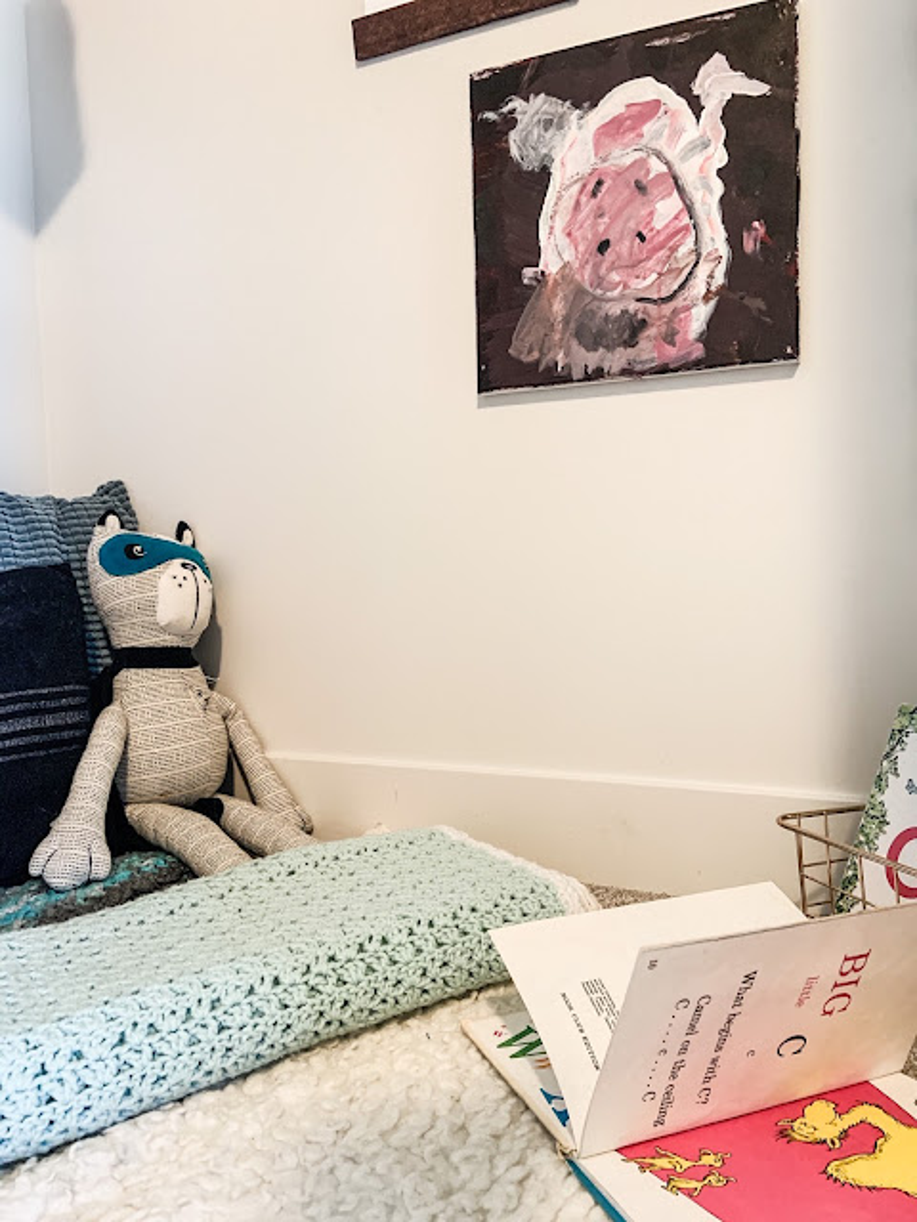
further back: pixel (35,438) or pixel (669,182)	Pixel (35,438)
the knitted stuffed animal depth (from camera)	1.38 metres
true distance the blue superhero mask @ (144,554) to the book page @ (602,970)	0.61 metres
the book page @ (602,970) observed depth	1.00 metres
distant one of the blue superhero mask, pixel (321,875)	The blue superhero mask
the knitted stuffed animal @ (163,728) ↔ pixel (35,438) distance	0.36 metres
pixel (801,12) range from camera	1.20 metres
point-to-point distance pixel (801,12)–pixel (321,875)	0.75 metres
